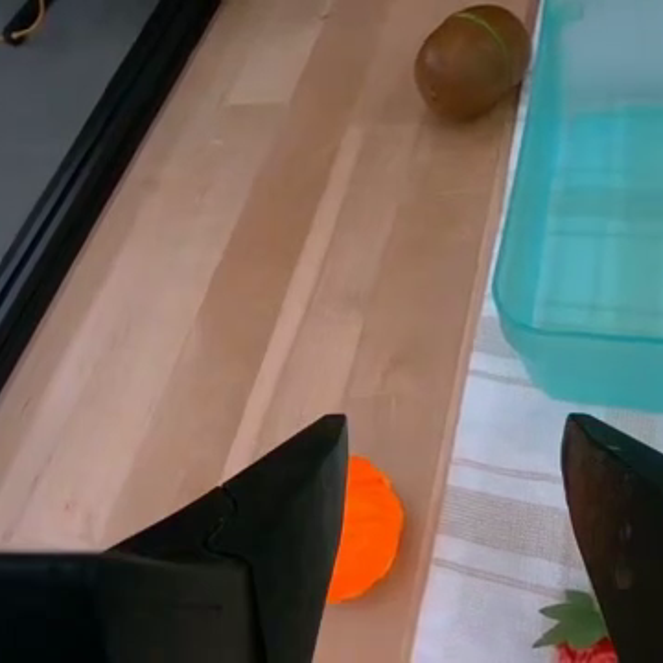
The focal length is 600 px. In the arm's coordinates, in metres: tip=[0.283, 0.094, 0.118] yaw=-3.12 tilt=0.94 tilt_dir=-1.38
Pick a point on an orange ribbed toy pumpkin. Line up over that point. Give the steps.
Orange ribbed toy pumpkin: at (372, 514)
Spot straight below the gripper: (512, 574)
Offset right in the image ≈ -0.045 m
Offset up in the image ≈ 0.017 m
Image right, in the arm's axes = (cos(yaw), sin(yaw)) = (cos(-3.12), sin(-3.12)) = (-1.000, -0.022)
Image up, in the arm's axes = (-sin(yaw), cos(yaw)) = (0.022, -1.000)
Move = offset right × image right + offset up × image up = -0.045 × (-1.000, -0.022) + 0.017 × (0.022, -1.000) = (0.045, -0.016) m
Goal = tip + move = (0.283, 0.094) + (0.045, -0.016) = (0.328, 0.078) m
Distance to move = √(0.045² + (-0.016)²) = 0.048 m
Already lined up (within 0.02 m)? 0.048 ≥ 0.02, so no
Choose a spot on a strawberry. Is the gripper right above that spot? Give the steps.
Strawberry: at (577, 636)
Spot straight below the gripper: (512, 574)
Offset right in the image ≈ 0.020 m
Offset up in the image ≈ -0.020 m
Image right, in the arm's axes = (cos(yaw), sin(yaw)) = (cos(-3.12), sin(-3.12)) = (-1.000, -0.022)
Image up, in the arm's axes = (-sin(yaw), cos(yaw)) = (0.022, -1.000)
Move = offset right × image right + offset up × image up = 0.020 × (-1.000, -0.022) + (-0.020) × (0.022, -1.000) = (-0.020, 0.020) m
Goal = tip + move = (0.283, 0.094) + (-0.020, 0.020) = (0.263, 0.114) m
Distance to move = √((-0.020)² + 0.020²) = 0.028 m
Lined up (within 0.02 m)? 0.028 ≥ 0.02, so no
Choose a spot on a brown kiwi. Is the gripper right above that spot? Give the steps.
Brown kiwi: at (476, 52)
Spot straight below the gripper: (512, 574)
Offset right in the image ≈ 0.009 m (as if seen from straight overhead; perspective puts the point's pixel left of the landing spot)
Offset up in the image ≈ 0.241 m
Image right, in the arm's axes = (cos(yaw), sin(yaw)) = (cos(-3.12), sin(-3.12)) = (-1.000, -0.022)
Image up, in the arm's axes = (-sin(yaw), cos(yaw)) = (0.022, -1.000)
Move = offset right × image right + offset up × image up = 0.009 × (-1.000, -0.022) + 0.241 × (0.022, -1.000) = (-0.004, -0.241) m
Goal = tip + move = (0.283, 0.094) + (-0.004, -0.241) = (0.279, -0.147) m
Distance to move = √((-0.004)² + (-0.241)²) = 0.241 m
Lined up (within 0.02 m)? 0.241 ≥ 0.02, so no
